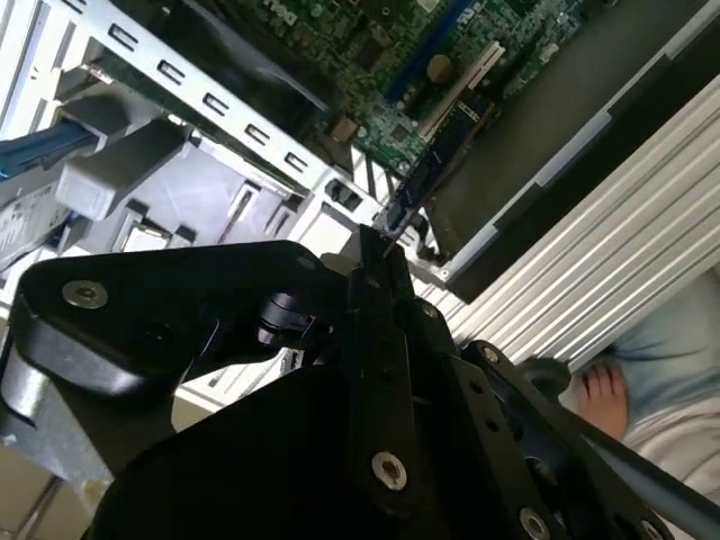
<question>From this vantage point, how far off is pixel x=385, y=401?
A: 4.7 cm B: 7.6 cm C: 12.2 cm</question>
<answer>B</answer>
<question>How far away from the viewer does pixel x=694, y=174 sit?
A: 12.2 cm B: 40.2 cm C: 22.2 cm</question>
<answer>B</answer>
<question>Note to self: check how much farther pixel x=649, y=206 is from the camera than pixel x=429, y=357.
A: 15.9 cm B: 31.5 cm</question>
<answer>B</answer>
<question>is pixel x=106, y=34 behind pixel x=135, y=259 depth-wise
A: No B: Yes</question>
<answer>B</answer>
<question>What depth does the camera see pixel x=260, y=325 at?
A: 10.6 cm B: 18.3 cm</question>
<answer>A</answer>
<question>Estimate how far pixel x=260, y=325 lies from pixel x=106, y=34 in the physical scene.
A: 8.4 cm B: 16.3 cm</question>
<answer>B</answer>
